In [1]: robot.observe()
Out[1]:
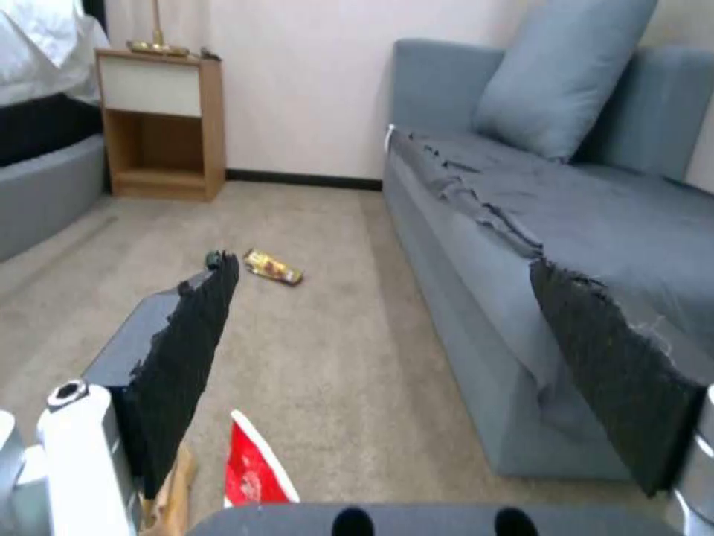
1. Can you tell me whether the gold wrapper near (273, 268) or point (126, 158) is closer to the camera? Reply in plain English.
Going with the gold wrapper near (273, 268).
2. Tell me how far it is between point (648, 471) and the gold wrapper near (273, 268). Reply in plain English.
About 1079 millimetres.
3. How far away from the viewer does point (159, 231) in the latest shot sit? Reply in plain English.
About 1283 millimetres from the camera.
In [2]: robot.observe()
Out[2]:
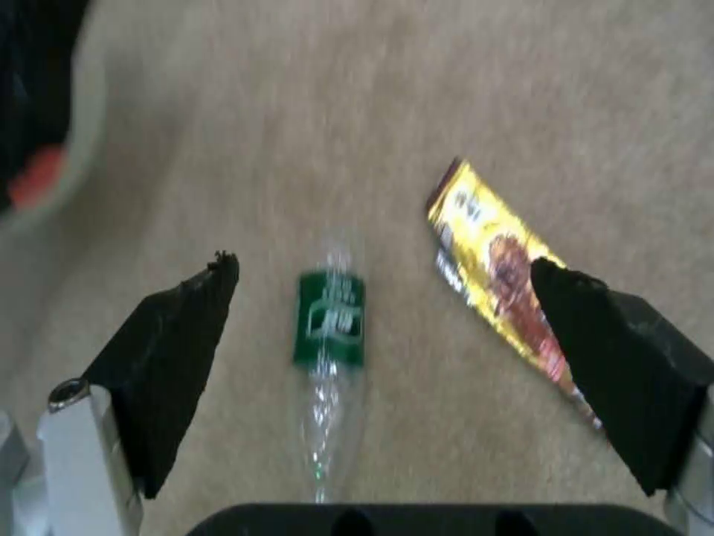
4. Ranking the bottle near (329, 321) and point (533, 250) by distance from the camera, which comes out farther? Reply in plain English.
Point (533, 250).
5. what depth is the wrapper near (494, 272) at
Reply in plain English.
Approximately 314 millimetres.
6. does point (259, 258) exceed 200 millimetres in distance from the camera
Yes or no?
Yes
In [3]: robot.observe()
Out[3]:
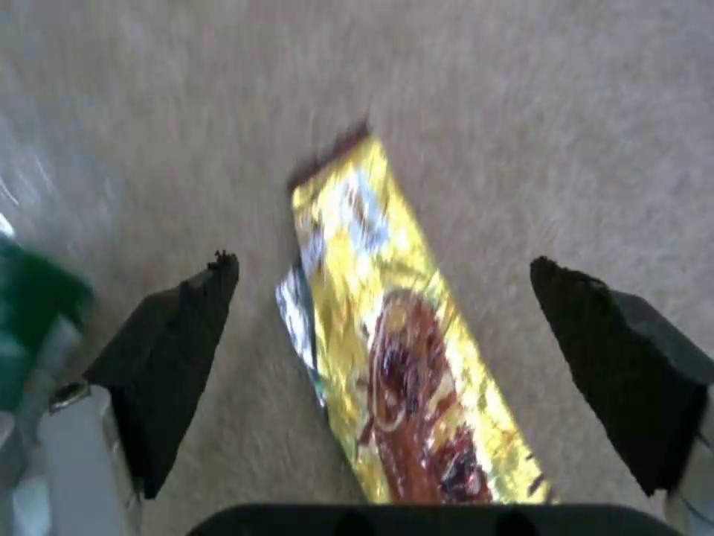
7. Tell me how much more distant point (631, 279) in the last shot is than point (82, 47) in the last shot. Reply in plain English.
36 millimetres behind.
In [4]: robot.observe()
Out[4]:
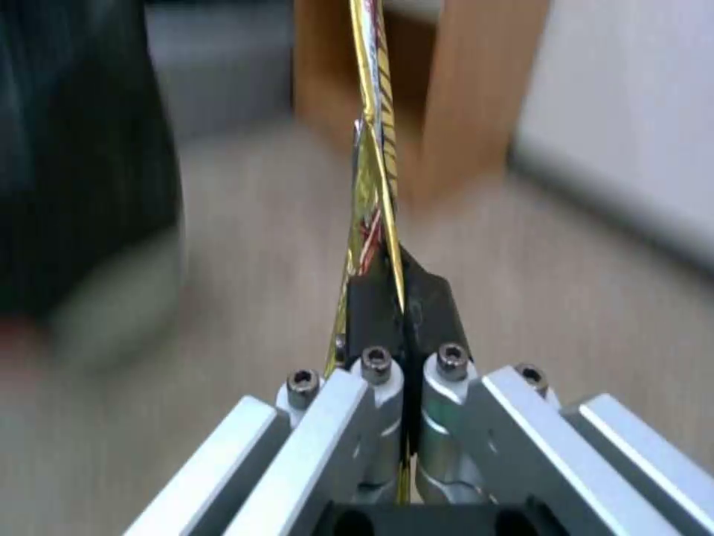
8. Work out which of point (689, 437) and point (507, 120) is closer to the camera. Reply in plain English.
Point (689, 437) is in front.
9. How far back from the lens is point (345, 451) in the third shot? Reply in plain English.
Point (345, 451) in the third shot sits about 148 millimetres away.
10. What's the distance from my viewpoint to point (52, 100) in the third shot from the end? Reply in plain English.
Its depth is about 201 millimetres.
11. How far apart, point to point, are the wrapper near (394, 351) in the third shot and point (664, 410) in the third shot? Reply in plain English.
The distance is about 92 millimetres.
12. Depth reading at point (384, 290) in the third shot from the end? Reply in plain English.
It's 334 millimetres away.
